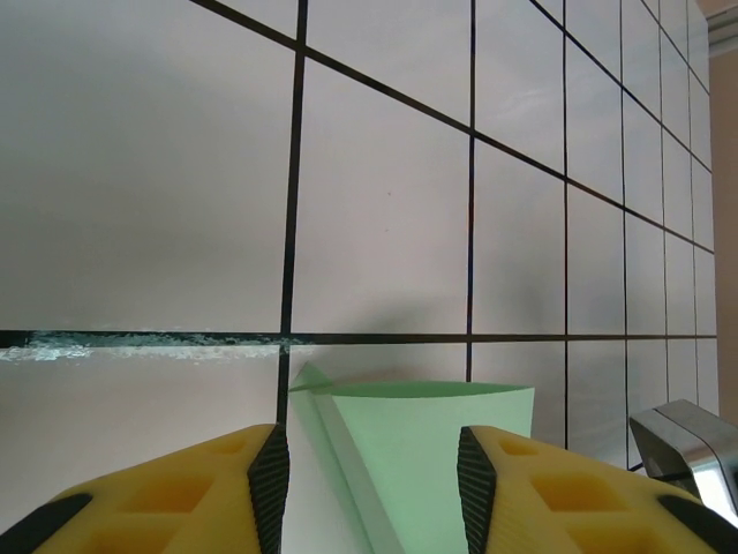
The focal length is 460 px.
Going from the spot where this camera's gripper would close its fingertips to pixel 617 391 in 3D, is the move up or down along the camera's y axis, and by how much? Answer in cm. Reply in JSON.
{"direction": "down", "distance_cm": 4.7}

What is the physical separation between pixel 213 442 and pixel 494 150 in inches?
8.00

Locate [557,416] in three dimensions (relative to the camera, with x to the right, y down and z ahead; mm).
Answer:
(113, 81, 268)

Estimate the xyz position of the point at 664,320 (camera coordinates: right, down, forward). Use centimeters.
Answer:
(27.0, 3.7, 40.9)

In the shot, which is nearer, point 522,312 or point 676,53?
point 522,312

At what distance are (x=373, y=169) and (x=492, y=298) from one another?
0.311 feet

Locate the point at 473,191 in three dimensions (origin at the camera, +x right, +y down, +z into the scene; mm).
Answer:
(52, -43, 221)

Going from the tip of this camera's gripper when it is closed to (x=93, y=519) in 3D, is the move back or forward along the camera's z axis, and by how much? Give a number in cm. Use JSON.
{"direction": "back", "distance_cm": 3.5}

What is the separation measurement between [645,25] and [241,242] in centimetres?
45.1

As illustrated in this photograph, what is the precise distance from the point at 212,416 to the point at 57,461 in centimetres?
3.8

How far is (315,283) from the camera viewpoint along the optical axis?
0.516 feet

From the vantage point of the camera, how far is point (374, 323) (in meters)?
0.175

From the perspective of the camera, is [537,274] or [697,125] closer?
[537,274]

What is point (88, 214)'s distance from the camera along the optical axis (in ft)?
0.369

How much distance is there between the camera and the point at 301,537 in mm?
149

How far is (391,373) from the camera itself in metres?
0.180

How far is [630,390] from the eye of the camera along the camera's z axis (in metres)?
0.347

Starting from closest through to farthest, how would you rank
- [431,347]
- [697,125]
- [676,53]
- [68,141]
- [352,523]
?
[68,141] < [352,523] < [431,347] < [676,53] < [697,125]

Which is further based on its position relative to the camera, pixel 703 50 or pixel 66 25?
pixel 703 50

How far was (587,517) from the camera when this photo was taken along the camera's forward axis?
59 mm

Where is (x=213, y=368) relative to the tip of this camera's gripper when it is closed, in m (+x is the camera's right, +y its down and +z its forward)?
(-0.046, -0.008, 0.039)

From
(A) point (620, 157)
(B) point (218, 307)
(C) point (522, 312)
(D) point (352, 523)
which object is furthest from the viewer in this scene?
(A) point (620, 157)

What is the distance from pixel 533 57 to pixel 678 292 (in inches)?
12.12

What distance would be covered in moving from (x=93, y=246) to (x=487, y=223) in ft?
0.566

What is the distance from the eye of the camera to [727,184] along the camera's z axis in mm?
572

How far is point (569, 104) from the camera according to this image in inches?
11.66

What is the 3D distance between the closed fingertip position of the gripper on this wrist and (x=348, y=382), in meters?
0.072
